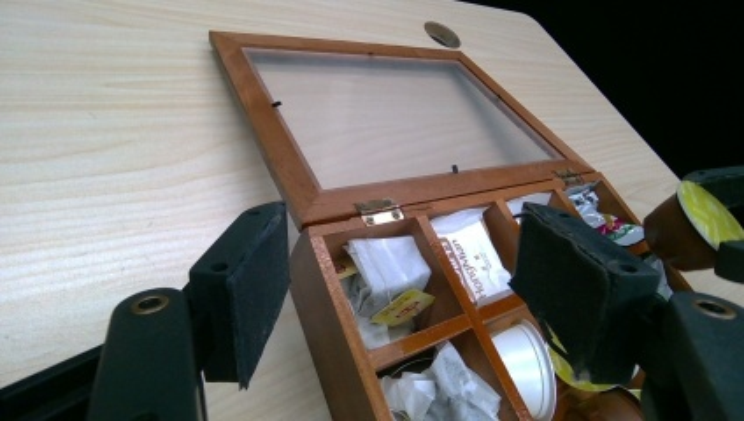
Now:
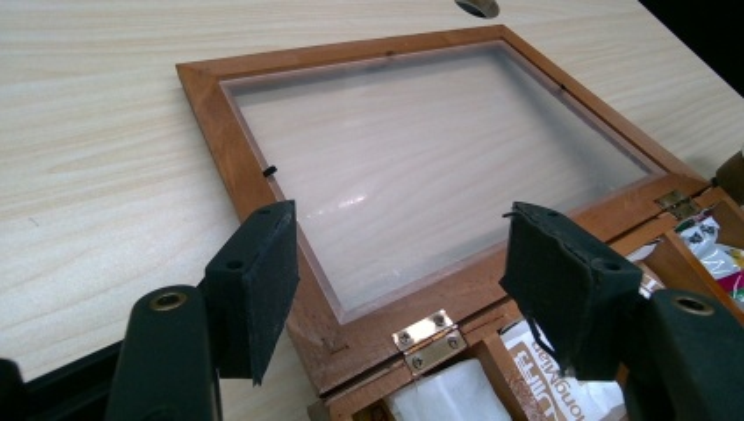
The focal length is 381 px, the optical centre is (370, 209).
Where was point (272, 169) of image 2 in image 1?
[278, 103]
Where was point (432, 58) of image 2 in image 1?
[403, 66]
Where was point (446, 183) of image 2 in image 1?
[404, 149]
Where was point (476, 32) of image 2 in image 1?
[439, 52]
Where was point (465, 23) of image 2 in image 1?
[432, 46]
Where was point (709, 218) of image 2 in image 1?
[592, 192]
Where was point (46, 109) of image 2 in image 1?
[106, 44]
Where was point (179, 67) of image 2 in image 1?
[212, 33]
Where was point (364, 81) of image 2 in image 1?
[349, 71]
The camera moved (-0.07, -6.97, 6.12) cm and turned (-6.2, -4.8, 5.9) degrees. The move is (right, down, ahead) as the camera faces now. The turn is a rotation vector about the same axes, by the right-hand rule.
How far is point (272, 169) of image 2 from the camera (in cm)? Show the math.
In image 1: (278, 103)
Lens distortion: small
Corrected for the turn = (278, 103) rotated by (6.2, 4.8, -5.9) degrees = (296, 68)
Shift in y = 68 - 169 = -101 px
Pixels from centre = 68 - 209 = -141 px
Depth = (focal length · move down - pixels from centre · move ahead) / shift = (381 · (-6.97) - (-141) · 6.12) / (-101) = (-2655.57 - (-862.92)) / (-101) = -1792.65 / (-101) = 17.7 cm
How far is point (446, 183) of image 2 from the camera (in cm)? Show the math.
In image 1: (404, 149)
Lens distortion: small
Corrected for the turn = (404, 149) rotated by (6.2, 4.8, -5.9) degrees = (429, 100)
Shift in y = 100 - 183 = -83 px
Pixels from centre = 100 - 209 = -109 px
Depth = (focal length · move down - pixels from centre · move ahead) / shift = (381 · (-6.97) - (-109) · 6.12) / (-83) = (-2655.57 - (-667.08)) / (-83) = -1988.49 / (-83) = 24.0 cm
